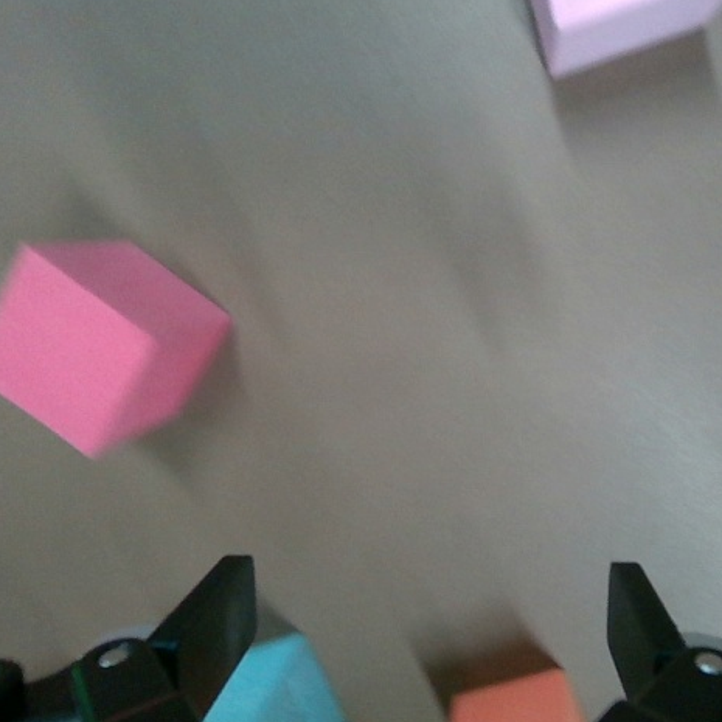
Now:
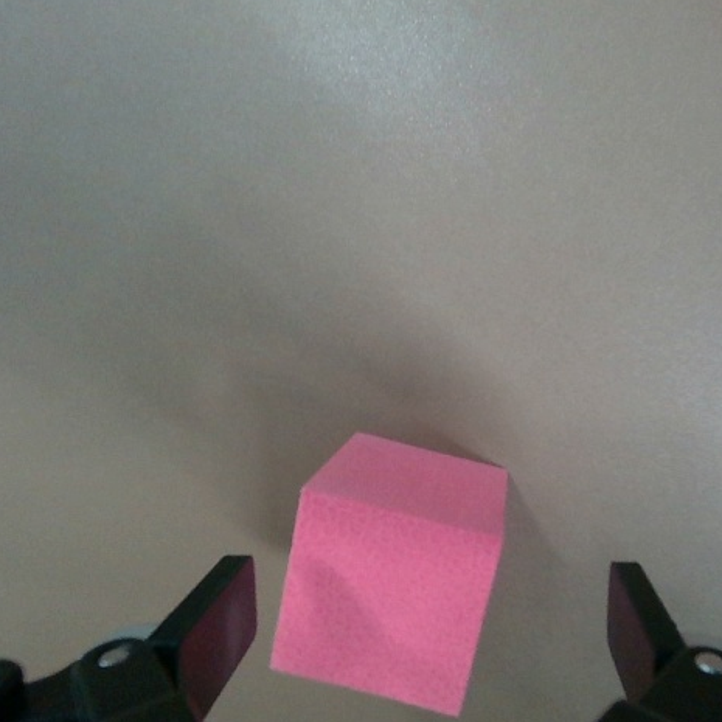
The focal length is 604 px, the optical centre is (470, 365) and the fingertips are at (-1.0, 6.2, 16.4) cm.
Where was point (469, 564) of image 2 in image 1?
[128, 349]
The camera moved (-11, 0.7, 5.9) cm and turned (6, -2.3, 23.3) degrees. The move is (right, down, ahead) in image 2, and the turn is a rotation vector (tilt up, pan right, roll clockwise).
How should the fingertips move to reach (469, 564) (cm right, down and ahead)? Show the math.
Match in image 1: (128, 349)
Lens distortion: small
Corrected for the turn = (128, 349) rotated by (-6, 2.3, -23.3) degrees = (188, 541)
Shift in x = 188 − 469 = -281 px
Pixels from centre = 188 − 470 = -282 px
Depth = (focal length × move right − pixels from centre × move ahead) / shift = (604 × (-11) − (-282) × 5.9) / (-281) = (-6644 − (-1663.8)) / (-281) = -4980.2 / (-281) = 17.7 cm
Right of the camera = (x − centre x) × depth / focal length = (469 − 470) × 17.7 / 604 = 0.0 cm
Down from the camera = (y − centre y) × depth / focal length = (564 − 365) × 17.7 / 604 = 5.8 cm
From the fingertips = (right, down, depth) − fingertips = (0.0, 5.8, 17.7) − (-1.0, 6.2, 16.4) = (1.0, -0.4, 1.3) cm
Would the fingertips close on that exact spot? maybe
